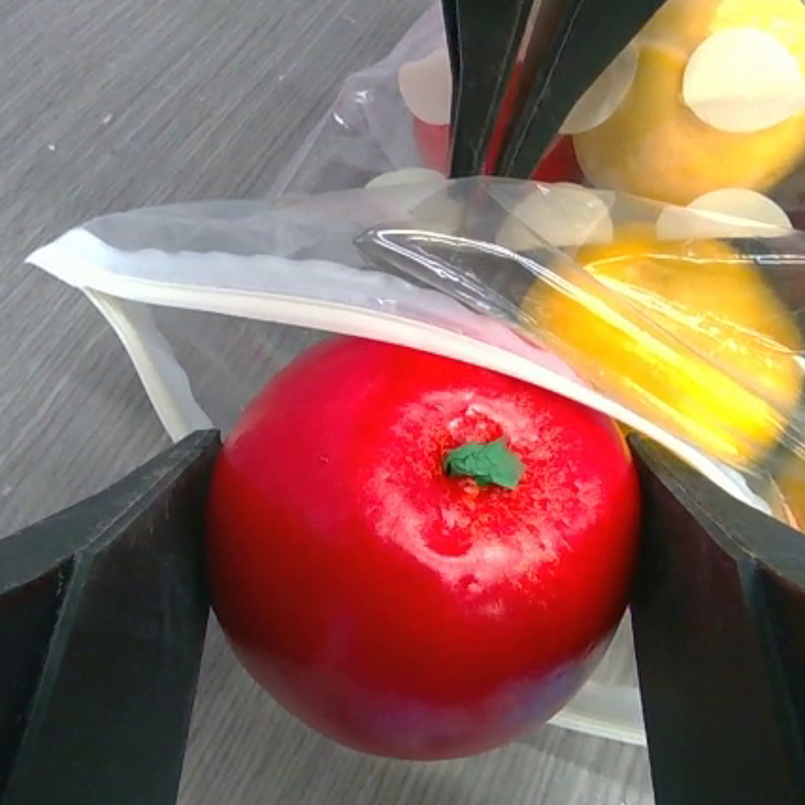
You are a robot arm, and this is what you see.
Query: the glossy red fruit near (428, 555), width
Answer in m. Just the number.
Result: 0.067
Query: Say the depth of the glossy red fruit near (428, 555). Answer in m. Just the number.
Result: 0.100
